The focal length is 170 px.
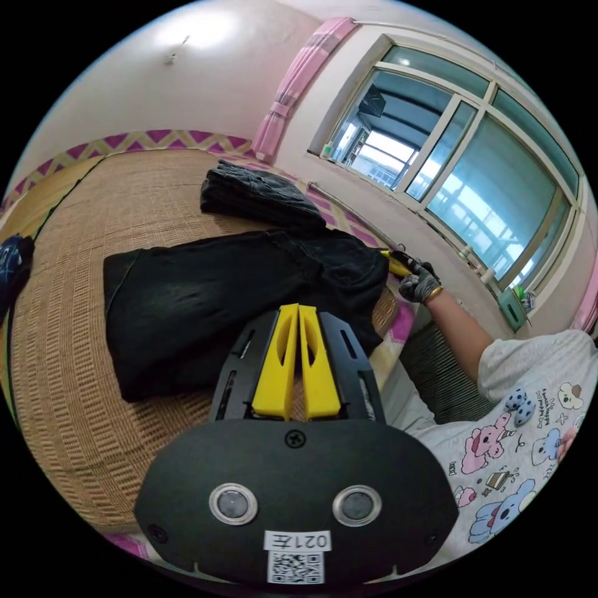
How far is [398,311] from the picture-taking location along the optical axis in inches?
17.63

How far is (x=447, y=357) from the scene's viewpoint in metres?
0.891

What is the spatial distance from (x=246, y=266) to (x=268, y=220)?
0.223 meters

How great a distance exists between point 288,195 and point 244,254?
11.76 inches

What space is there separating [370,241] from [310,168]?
3.052 feet

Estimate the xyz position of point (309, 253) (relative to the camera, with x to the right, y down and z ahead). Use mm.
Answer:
(16, -114, 397)

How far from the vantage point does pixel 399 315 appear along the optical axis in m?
0.440

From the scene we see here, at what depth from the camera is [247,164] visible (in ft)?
3.653

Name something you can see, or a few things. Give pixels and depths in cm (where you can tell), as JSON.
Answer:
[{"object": "woven straw mat", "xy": [75, 349]}, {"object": "black denim jeans", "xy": [237, 304], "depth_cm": 22.1}]

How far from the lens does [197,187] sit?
455 mm

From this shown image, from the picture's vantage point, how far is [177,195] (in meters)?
0.377

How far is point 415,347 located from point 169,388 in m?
1.361

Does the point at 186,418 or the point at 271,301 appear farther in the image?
the point at 271,301

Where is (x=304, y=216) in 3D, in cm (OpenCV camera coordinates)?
(0.6, -25.1, 47.5)

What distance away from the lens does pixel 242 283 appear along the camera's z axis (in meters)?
0.255

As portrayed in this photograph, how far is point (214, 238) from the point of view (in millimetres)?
297

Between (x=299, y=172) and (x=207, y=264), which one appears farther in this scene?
(x=299, y=172)

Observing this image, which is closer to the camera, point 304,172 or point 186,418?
point 186,418
